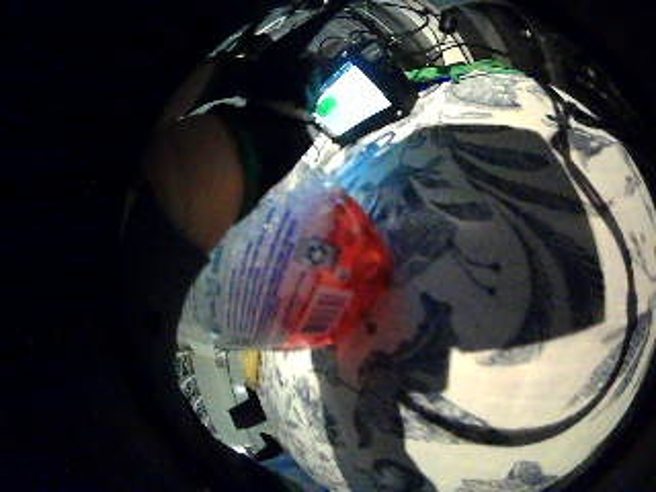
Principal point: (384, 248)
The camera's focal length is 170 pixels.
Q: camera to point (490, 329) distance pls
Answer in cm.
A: Approx. 5.2 cm.
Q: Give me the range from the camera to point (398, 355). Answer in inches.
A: Approx. 2.8 in.
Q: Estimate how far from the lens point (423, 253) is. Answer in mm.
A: Approx. 84 mm.
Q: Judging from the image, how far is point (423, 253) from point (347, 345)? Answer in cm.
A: Approx. 7.3 cm.
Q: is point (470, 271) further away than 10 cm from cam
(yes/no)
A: No.
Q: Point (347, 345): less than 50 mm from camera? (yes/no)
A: No.
